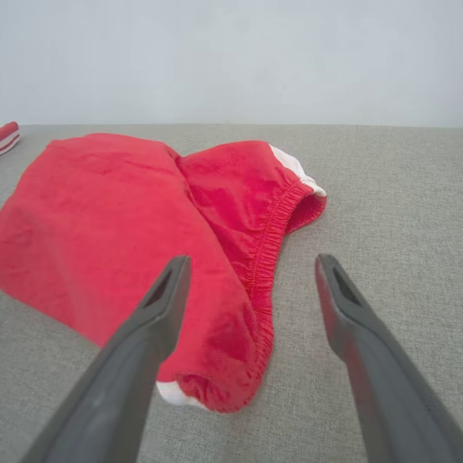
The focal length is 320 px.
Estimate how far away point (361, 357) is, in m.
0.07
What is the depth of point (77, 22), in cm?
52.3
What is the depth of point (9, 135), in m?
0.42
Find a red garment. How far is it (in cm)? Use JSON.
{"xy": [119, 204], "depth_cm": 19.4}
